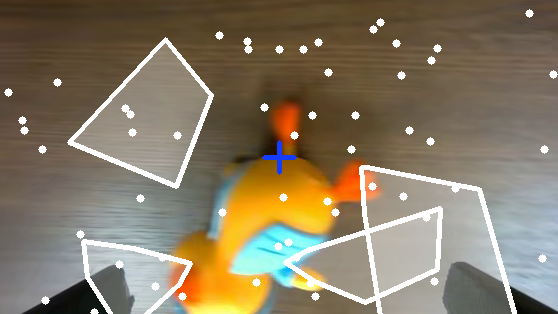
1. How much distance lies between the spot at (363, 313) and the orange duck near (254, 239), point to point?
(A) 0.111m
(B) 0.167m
A
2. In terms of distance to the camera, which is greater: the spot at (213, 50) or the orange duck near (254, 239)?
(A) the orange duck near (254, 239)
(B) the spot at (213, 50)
B
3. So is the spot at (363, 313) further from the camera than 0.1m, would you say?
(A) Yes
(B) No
A
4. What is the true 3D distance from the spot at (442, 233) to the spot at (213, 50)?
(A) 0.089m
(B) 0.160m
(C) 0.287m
B
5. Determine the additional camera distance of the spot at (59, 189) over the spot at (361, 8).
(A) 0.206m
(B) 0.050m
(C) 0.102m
B
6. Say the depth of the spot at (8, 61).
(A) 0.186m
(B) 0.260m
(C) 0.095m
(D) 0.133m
A
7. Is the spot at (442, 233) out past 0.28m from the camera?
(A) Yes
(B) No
B
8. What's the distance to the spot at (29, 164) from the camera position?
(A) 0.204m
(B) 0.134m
A
